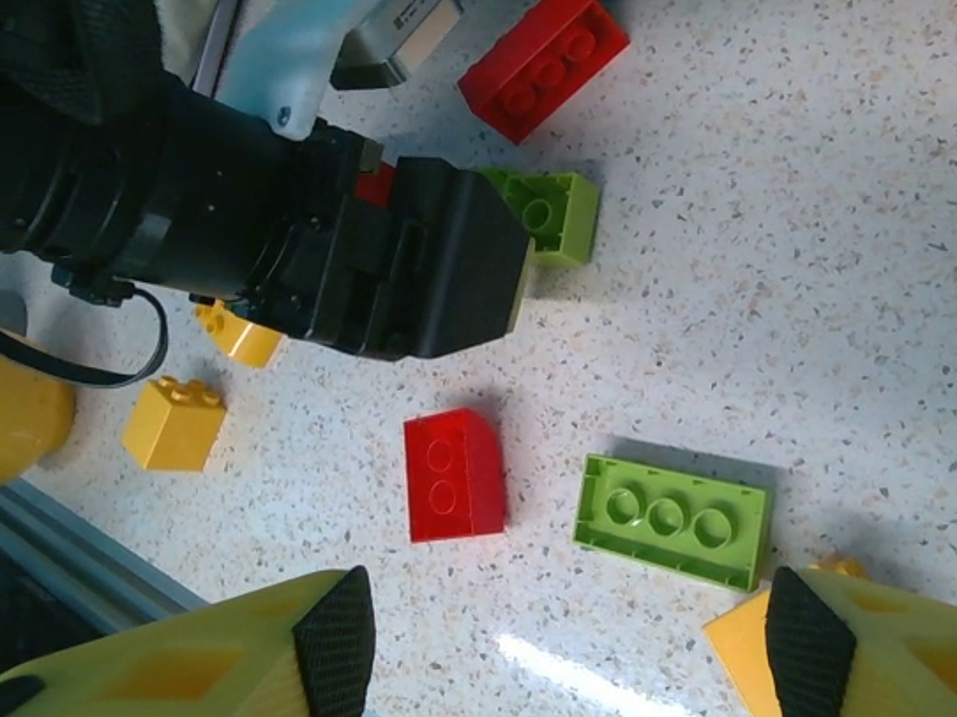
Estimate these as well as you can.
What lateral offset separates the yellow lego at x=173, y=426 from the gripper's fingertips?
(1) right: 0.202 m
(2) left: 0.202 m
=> 2
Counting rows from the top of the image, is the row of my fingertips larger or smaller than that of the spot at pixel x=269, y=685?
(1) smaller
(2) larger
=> 1
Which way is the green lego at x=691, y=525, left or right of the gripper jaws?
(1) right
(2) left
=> 1
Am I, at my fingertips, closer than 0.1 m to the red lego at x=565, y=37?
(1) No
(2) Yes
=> 1
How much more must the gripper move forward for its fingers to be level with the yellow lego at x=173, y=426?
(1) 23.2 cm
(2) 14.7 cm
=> 1
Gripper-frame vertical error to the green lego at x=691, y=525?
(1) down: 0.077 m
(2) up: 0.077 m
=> 1
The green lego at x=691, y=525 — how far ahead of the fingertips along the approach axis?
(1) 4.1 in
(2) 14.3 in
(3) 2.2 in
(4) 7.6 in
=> 1
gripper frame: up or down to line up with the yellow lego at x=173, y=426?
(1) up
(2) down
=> 2
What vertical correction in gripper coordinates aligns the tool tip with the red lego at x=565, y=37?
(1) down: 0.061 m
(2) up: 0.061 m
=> 2
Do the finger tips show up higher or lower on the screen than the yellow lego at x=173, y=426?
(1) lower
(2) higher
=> 1
